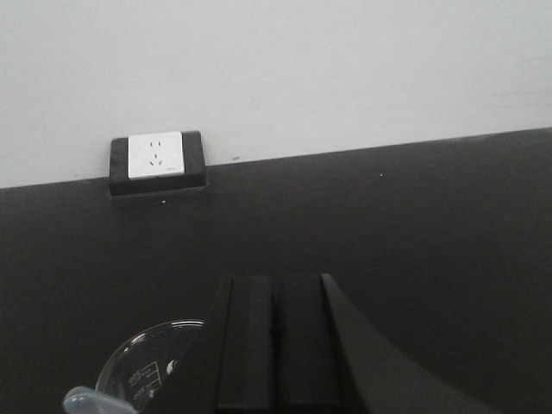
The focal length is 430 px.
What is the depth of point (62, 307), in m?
0.435
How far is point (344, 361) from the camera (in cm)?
7.8
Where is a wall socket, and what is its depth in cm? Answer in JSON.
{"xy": [156, 155], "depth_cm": 69.1}
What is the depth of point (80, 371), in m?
0.359
